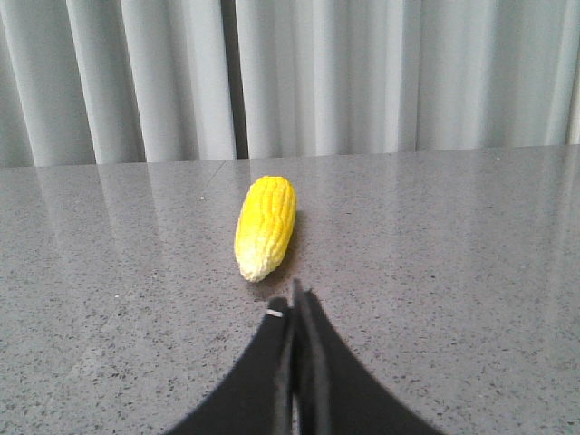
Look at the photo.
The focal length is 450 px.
**Question:** Where in the image do you see the corn, and how far from the camera (in cm)? Don't guess: give 'N/A' if it isn't shown.
**Answer:** (x=265, y=226), 35.7cm

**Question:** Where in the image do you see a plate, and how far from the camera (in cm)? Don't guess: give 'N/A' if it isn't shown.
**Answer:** N/A

